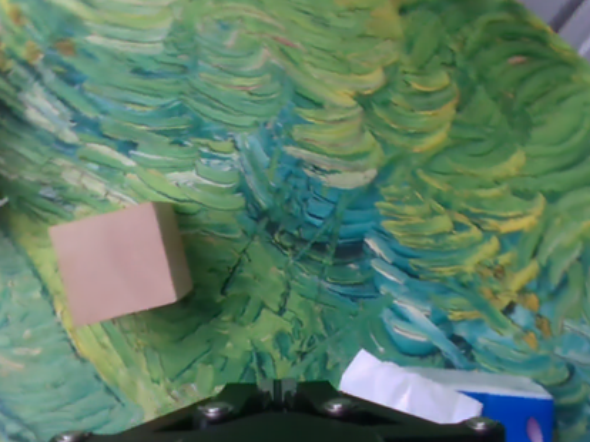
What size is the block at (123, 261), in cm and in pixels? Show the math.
True span ≈ 7.3 cm
Endpoints: (62, 277), (182, 246)
Span in the image = √((182 − 62)² + (277 − 246)²) = 124 px
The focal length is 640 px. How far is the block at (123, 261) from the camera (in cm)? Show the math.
Depth = focal length × true span ÷ span in the image = 640 × 7.3 ÷ 124 = 37.7 cm
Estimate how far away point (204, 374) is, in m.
0.422
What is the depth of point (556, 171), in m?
0.419
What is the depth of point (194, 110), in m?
0.421
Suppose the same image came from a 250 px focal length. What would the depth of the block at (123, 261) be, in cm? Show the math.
Depth = focal length × true span ÷ span in the image = 250 × 7.3 ÷ 124 = 14.7 cm
